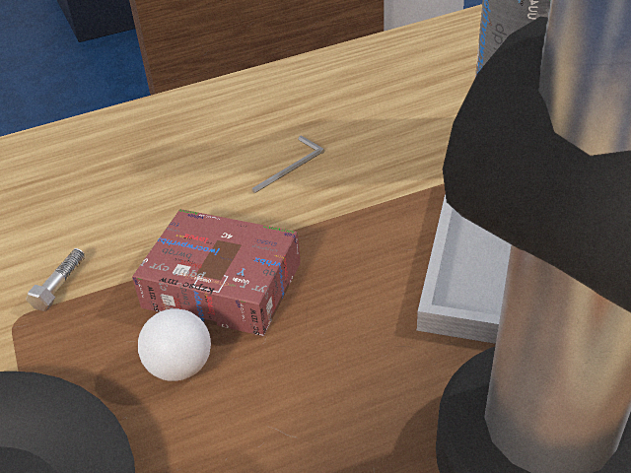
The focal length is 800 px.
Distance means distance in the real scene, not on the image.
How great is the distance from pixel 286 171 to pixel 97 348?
0.206 m

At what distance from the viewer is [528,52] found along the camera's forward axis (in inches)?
11.33

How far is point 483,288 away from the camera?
1.732 ft

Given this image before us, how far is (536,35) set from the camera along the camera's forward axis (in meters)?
0.293

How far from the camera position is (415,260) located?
555mm

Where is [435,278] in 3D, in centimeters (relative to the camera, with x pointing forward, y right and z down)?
(51.6, 7.7, 2.7)

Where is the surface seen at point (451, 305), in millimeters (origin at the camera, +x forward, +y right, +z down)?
(518, 88, 45)

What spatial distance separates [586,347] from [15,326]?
1.210ft

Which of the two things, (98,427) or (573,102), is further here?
(98,427)

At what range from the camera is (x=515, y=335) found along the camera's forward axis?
0.346 metres

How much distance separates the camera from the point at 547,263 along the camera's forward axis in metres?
0.306

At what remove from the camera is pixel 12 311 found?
1.768ft

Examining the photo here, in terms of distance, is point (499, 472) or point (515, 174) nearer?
point (515, 174)

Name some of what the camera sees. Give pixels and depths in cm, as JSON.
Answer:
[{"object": "ball", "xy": [174, 345], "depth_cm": 46.1}, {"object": "bolt", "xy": [53, 283], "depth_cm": 54.0}, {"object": "hex key", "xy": [293, 166], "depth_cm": 63.5}, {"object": "box", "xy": [219, 270], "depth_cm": 51.3}]

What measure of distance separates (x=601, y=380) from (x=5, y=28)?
8.409 feet

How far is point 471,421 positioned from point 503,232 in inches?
5.81

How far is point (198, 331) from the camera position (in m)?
0.471

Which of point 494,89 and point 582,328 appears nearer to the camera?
point 494,89
